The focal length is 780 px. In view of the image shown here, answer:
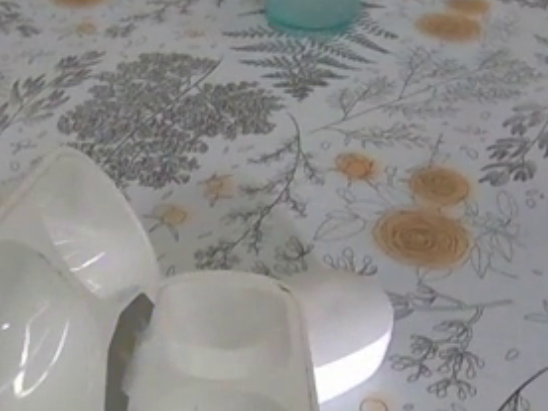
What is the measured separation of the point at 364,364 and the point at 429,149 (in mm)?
162

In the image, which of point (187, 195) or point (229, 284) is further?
point (187, 195)

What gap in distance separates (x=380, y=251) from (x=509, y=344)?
6.4 cm

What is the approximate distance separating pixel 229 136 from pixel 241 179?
0.124ft

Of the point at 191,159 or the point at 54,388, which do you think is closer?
the point at 54,388

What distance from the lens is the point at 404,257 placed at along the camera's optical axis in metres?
0.320

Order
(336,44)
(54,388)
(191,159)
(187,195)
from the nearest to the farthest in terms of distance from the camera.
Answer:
(54,388)
(187,195)
(191,159)
(336,44)

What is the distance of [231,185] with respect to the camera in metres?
0.352

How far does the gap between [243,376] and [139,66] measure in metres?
0.376

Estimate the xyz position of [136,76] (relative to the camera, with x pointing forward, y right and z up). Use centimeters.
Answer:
(43.0, -7.7, 7.1)

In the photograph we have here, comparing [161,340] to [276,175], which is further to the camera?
[276,175]

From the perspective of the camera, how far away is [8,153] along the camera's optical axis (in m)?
0.360

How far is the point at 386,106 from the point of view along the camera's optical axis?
0.419 meters

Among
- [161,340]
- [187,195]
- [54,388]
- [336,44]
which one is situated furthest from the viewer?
[336,44]

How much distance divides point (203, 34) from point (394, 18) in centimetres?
12.3

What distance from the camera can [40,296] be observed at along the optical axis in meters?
0.075

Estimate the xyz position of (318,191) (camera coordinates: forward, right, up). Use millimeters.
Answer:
(352, 19, 6)

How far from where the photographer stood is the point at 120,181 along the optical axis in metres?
0.348

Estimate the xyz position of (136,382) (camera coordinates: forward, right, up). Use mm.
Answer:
(78, -14, -18)

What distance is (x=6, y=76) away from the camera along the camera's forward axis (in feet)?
1.383

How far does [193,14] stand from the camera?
0.498m

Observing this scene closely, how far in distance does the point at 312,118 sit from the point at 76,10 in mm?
189

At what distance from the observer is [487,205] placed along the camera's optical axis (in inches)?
13.87
